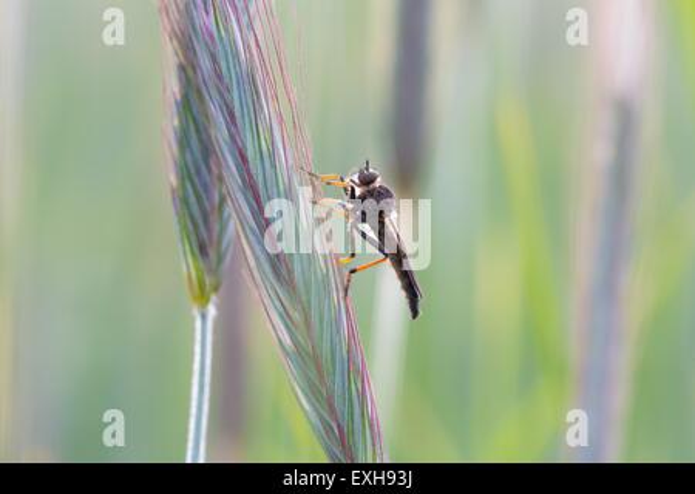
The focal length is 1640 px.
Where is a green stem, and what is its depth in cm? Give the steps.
Pixel: (201, 385)
Opposite edges: (195, 462), (210, 301)
Apparent size = √((210 - 195)² + (462 - 301)²) = 162 px
Actual size ≈ 1.3 cm
Depth = focal length × actual size / apparent size = 1640 × 1.3 / 162 = 13.2 cm
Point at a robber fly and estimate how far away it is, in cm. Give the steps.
Pixel: (374, 226)
Opposite edges: (349, 176), (417, 315)
Apparent size = √((417 - 349)² + (315 - 176)²) = 155 px
Actual size ≈ 1.4 cm
Depth = focal length × actual size / apparent size = 1640 × 1.4 / 155 = 14.8 cm
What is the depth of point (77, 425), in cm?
18.5
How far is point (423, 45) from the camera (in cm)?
15.6
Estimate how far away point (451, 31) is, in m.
0.17
